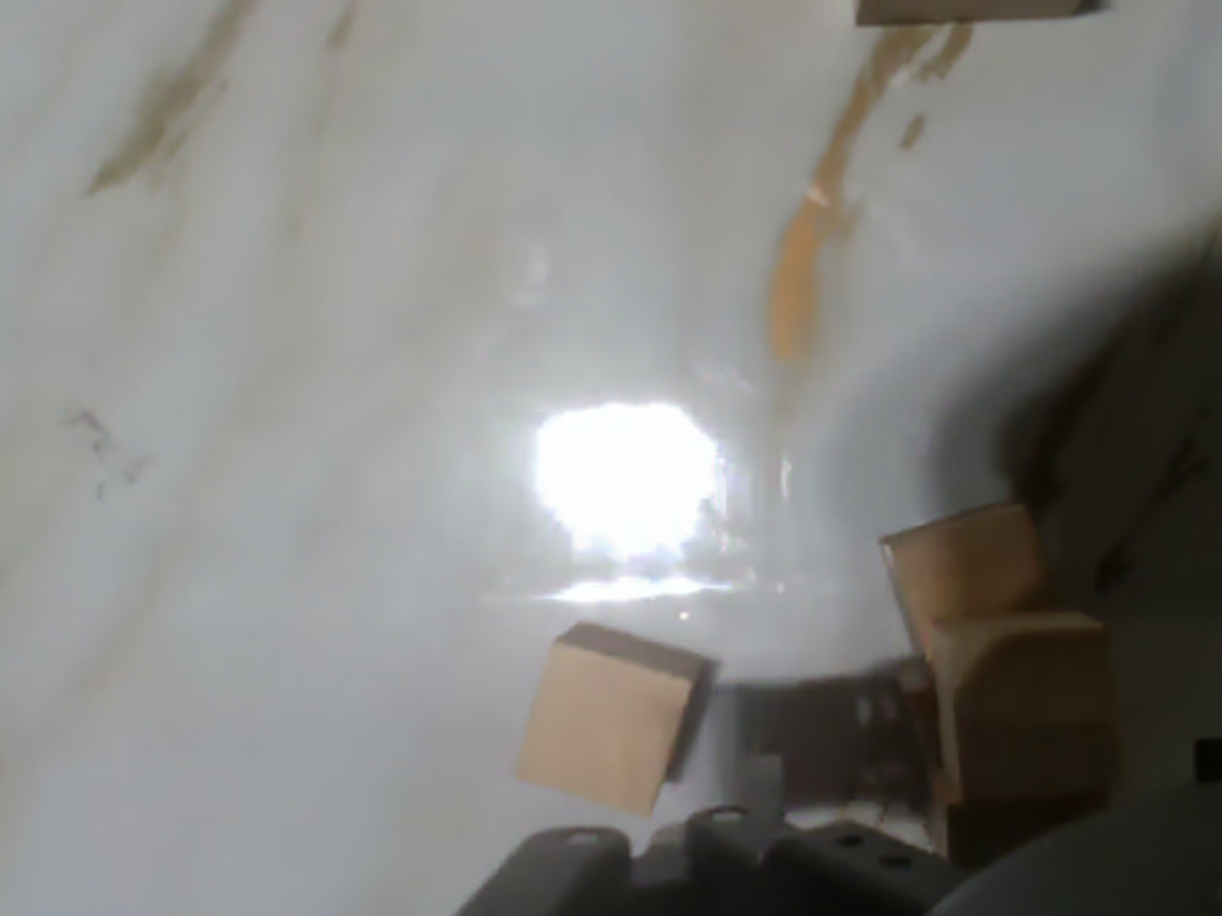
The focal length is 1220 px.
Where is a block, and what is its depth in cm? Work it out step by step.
Pixel: (616, 689)
Edge pixels: (586, 799), (635, 638)
Span in pixels = sqrt((635 - 586)^2 + (799 - 638)^2) = 168 px
Actual span ≈ 3.5 cm
Distance = focal length * actual span / span in pixels = 1220 * 3.5 / 168 = 25.4 cm
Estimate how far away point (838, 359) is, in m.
0.277
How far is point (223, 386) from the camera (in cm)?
27.7
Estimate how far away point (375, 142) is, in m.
0.276
